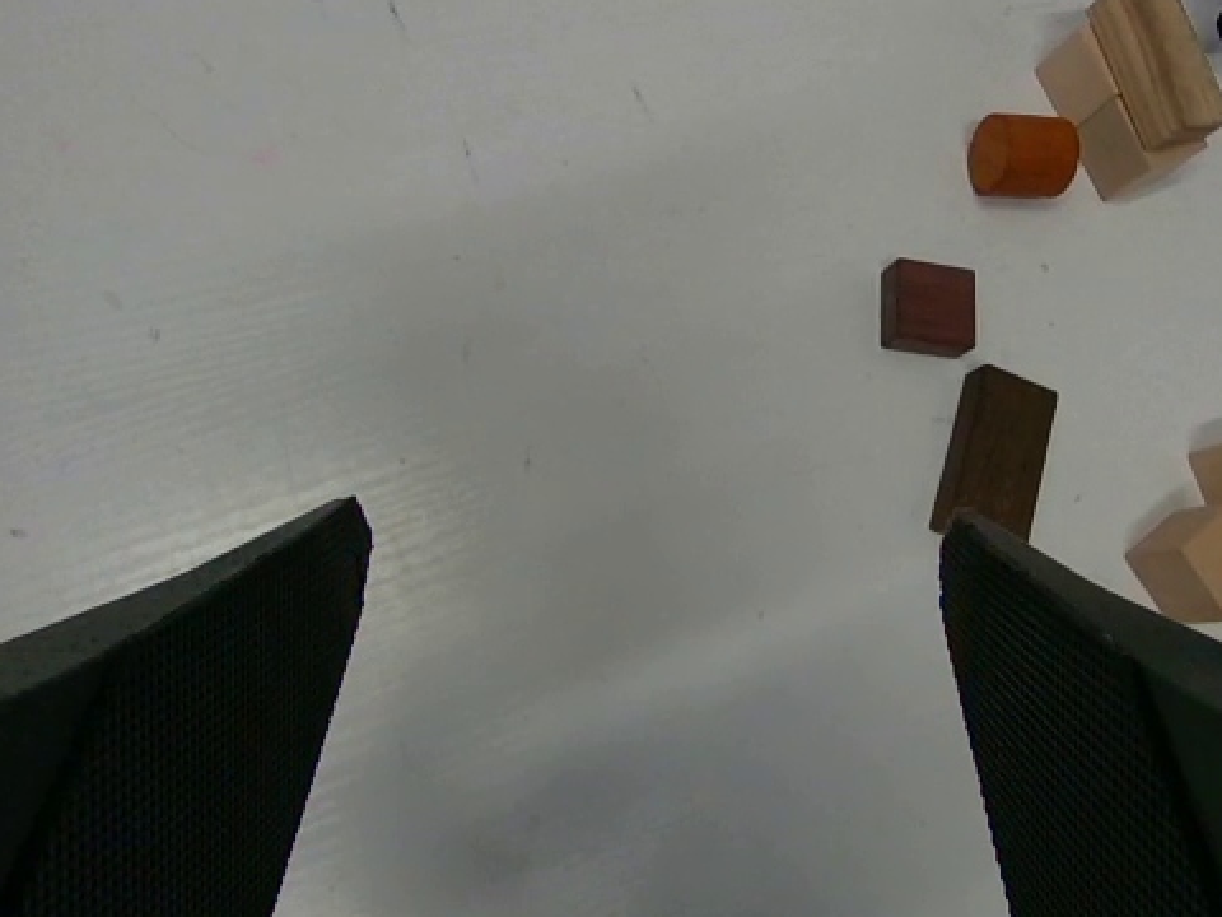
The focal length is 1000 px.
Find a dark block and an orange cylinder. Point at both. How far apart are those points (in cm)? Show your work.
Dark block: pixel (930, 317), depth ≈ 33.8 cm
Orange cylinder: pixel (1027, 156), depth ≈ 34.9 cm
Offset in the image plane ≈ 6.8 cm
Depth offset = 34.9 - 33.8 = 1.1 cm
Straight-line distance = √(offset in the image plane² + depth offset²) = √(6.8² + 1.1²) = 6.9 cm
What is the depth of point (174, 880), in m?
0.096
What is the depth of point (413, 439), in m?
0.301
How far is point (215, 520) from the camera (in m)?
0.282
